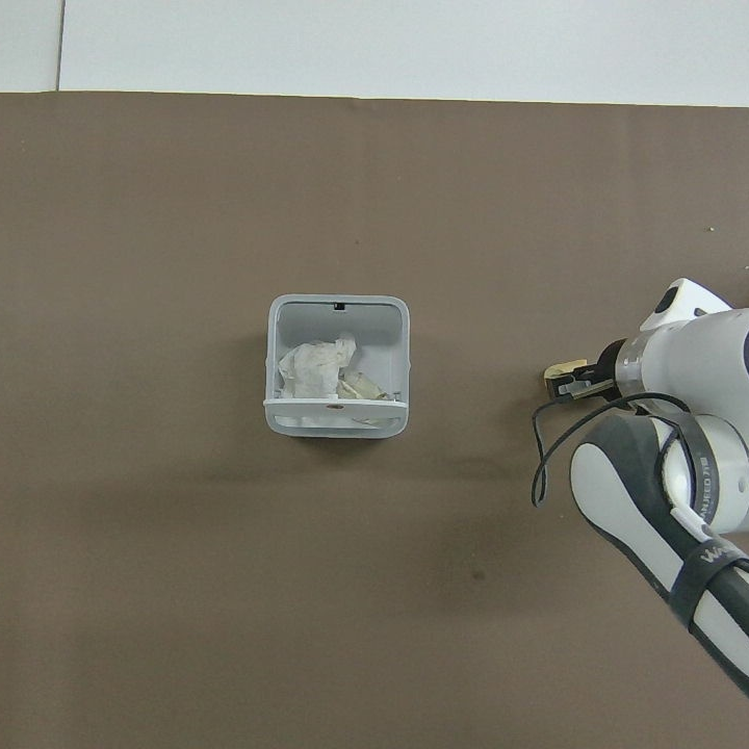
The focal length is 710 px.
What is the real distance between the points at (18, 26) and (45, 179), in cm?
21.9
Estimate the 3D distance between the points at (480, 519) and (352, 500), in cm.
15.6
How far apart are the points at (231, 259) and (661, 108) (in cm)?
59.4
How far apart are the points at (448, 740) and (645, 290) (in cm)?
59.1
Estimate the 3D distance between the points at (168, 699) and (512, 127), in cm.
82.2
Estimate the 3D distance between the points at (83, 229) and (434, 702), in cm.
71.5
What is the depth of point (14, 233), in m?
0.897
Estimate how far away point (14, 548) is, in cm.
84.2
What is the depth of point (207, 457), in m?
0.862
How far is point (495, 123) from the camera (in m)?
0.929
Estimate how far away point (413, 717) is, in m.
0.825
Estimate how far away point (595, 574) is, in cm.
85.0
